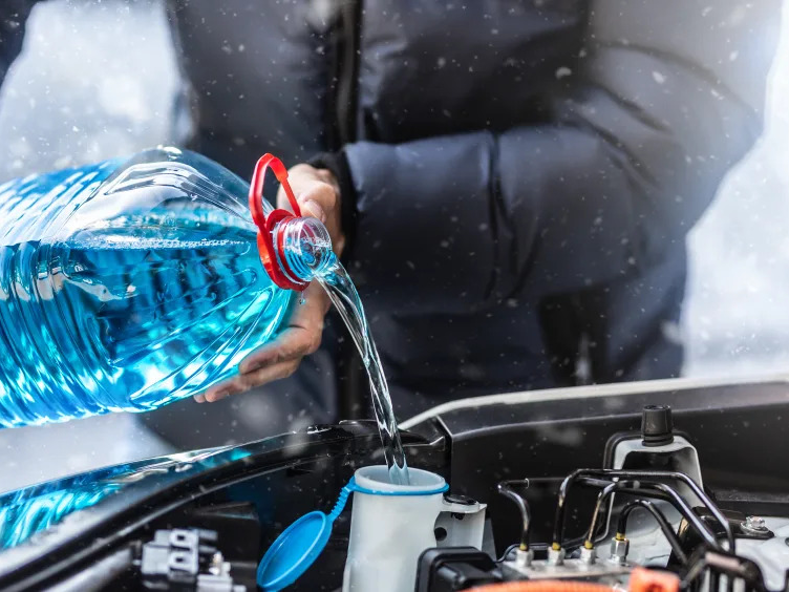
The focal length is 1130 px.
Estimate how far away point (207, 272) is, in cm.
79.7
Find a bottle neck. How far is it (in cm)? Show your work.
Pixel: (302, 249)
Endpoints: (289, 218), (315, 277)
Apparent size = sqrt((315 - 289)^2 + (277 - 218)^2) = 64 px
Physical size ≈ 4.0 cm
Depth = focal length * physical size / apparent size = 1130 * 4.0 / 64 = 70.6 cm
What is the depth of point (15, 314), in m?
0.815
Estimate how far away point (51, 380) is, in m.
0.829
